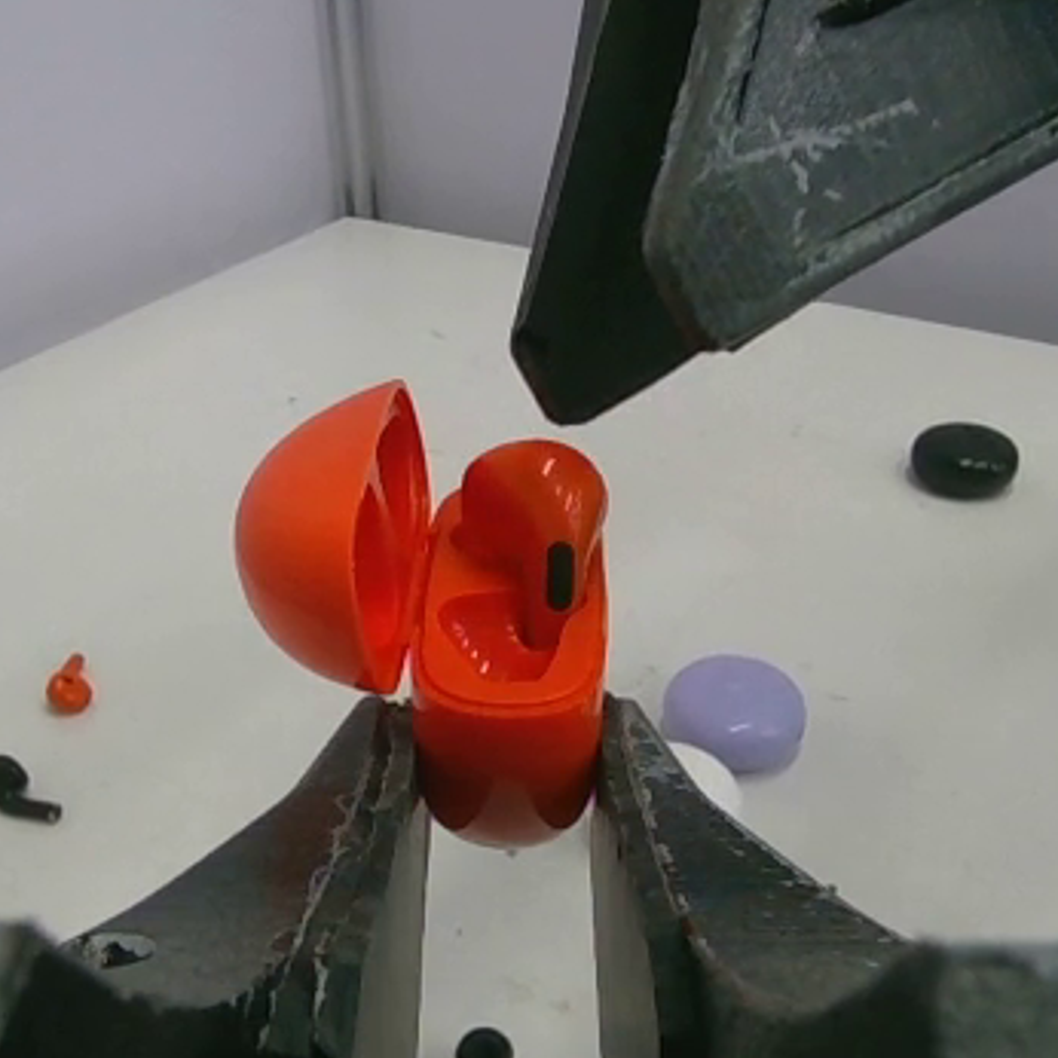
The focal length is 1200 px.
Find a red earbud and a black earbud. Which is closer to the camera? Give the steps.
Red earbud: pixel (533, 493), depth ≈ 13.3 cm
Black earbud: pixel (487, 1053), depth ≈ 31.8 cm
Comparison: 13.3 < 31.8
Answer: red earbud
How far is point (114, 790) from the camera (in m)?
0.415
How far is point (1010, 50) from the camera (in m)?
0.127
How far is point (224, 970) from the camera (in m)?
0.069
